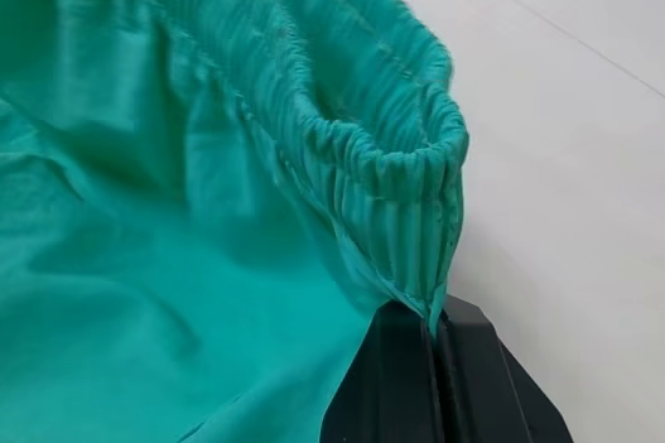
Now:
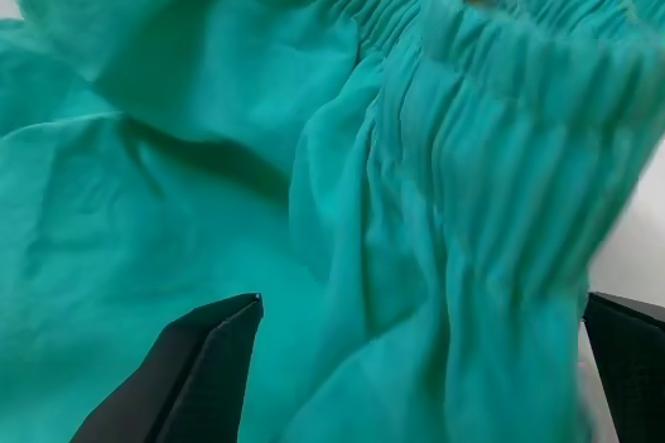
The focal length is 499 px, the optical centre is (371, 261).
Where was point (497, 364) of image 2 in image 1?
[323, 278]
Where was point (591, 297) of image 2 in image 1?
on the gripper
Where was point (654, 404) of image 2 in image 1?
on the gripper
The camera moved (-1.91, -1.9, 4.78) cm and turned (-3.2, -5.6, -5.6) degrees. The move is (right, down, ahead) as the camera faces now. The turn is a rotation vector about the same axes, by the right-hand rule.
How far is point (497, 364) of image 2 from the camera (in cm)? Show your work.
Match in image 1: (323, 278)
Lens distortion: small
With the camera's turn undone = (323, 278) rotated by (3.2, 5.6, 5.6) degrees = (372, 248)
Parallax in x = 372 - 497 = -125 px
Pixels from centre = 372 - 371 = 1 px
Depth = (focal length · move right - pixels from centre · move ahead) / parallax = (499 · (-1.91) - 1 · 4.78) / (-125) = (-953.09 - 4.78) / (-125) = -957.87 / (-125) = 7.7 cm
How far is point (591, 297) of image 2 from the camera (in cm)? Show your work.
Match in image 1: it moves with the camera, so can't triangulate
Depth ≈ 7.9 cm
